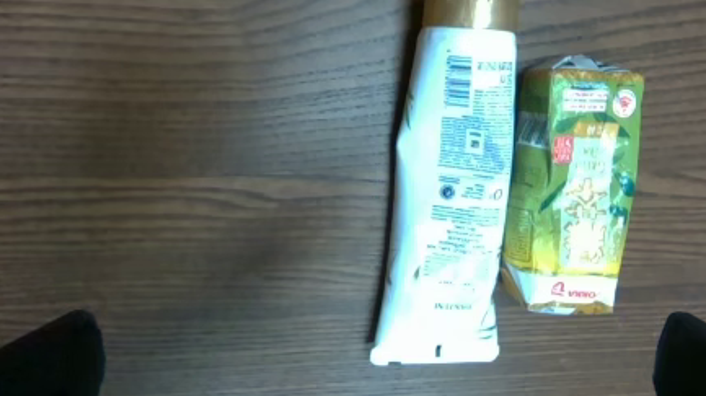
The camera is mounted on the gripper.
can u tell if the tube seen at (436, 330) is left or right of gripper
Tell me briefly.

Easy: right.

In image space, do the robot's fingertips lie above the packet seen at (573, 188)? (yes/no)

No.

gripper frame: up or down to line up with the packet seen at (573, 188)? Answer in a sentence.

Move down.

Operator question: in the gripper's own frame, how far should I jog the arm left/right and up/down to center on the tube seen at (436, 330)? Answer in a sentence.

Shift 0.036 meters right and 0.139 meters down.

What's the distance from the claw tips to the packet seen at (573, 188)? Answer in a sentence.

I'd put it at 0.193 meters.

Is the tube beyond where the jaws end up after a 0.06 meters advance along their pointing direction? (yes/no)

Yes.

